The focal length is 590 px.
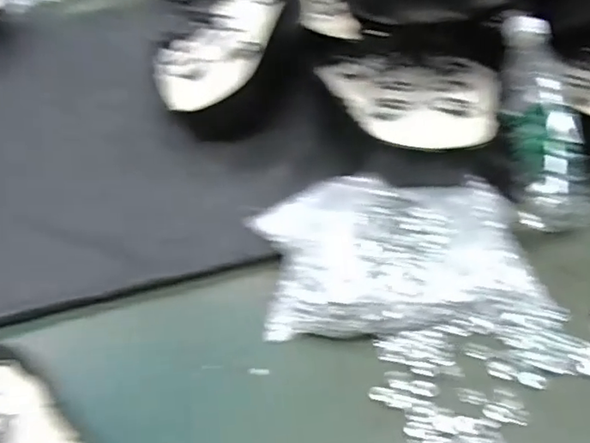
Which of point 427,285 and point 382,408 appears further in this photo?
point 427,285

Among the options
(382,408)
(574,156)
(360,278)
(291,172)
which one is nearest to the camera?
(382,408)

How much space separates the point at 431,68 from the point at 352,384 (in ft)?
1.137

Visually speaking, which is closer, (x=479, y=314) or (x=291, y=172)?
(x=479, y=314)

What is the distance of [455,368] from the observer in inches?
19.24

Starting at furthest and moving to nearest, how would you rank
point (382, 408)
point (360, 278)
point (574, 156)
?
point (574, 156) → point (360, 278) → point (382, 408)

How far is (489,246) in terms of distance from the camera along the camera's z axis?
0.536 metres

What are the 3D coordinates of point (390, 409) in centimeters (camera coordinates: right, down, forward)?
(7.6, 14.8, 46.3)

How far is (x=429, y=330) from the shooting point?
0.515 m

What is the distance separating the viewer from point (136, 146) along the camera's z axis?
2.505ft

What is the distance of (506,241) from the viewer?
0.548m

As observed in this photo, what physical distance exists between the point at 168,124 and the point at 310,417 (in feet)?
1.504

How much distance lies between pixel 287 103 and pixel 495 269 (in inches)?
13.04

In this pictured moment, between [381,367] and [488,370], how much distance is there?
3.52 inches

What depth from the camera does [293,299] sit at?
1.711 feet

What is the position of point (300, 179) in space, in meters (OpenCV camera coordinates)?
(0.006, -0.047, 0.667)

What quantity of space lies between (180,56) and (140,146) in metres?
0.126

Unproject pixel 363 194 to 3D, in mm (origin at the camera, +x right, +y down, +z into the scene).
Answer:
(66, -27, 570)

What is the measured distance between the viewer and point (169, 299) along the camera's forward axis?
55.9cm

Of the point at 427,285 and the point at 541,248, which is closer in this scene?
the point at 427,285

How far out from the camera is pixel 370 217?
0.574 meters

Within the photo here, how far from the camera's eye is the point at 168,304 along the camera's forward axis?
1.813ft

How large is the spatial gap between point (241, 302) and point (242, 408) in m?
0.112
